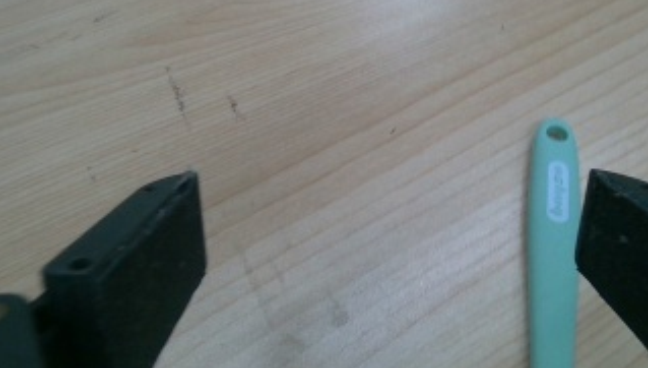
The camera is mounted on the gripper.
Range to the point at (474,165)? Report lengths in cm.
Approximately 17.0 cm
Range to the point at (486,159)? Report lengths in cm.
Approximately 17.1 cm
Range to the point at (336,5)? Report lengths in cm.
Approximately 22.2 cm
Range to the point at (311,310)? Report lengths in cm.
Approximately 15.1 cm
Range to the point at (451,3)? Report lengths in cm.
Approximately 21.5 cm
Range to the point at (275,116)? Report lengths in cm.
Approximately 19.2 cm
